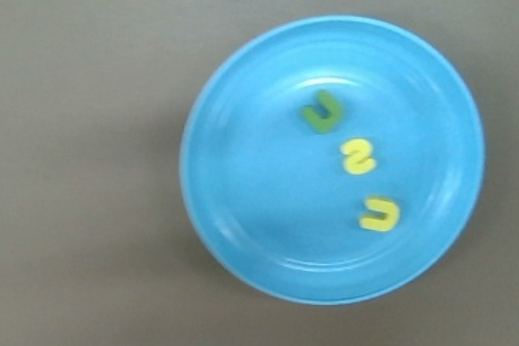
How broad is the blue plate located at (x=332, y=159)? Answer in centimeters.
19.3 cm
